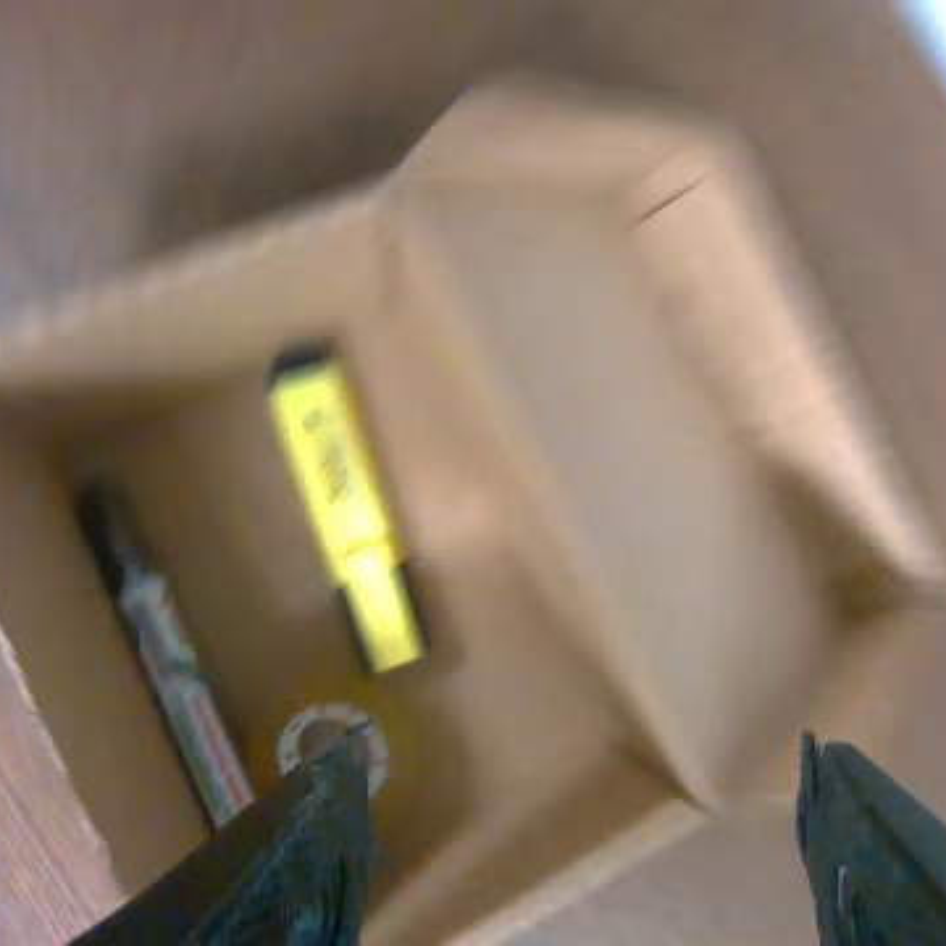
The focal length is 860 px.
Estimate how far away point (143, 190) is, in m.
0.31
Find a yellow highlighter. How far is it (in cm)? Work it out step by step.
Location: (311, 392)
Edges: (294, 347), (397, 665)
Apparent size = sqrt((397 - 294)**2 + (665 - 347)**2) = 334 px
Actual size ~ 11.9 cm
Depth = focal length * actual size / apparent size = 860 * 11.9 / 334 = 30.6 cm
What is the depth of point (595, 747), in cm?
31.8
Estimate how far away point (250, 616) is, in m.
0.30
